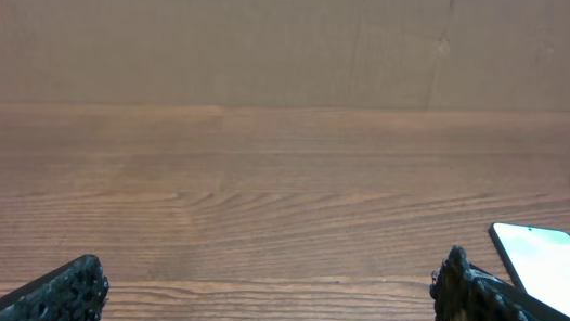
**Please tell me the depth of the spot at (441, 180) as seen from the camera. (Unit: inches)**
That's 17.5 inches.

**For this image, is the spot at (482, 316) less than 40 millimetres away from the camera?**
no

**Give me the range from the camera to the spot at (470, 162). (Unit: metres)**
Estimated at 0.487 metres.

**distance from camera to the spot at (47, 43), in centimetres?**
The camera is 54.8 centimetres from the spot at (47, 43).

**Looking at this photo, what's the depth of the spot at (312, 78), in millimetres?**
Somewhere near 606 millimetres.

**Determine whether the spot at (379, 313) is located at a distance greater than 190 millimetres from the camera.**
yes

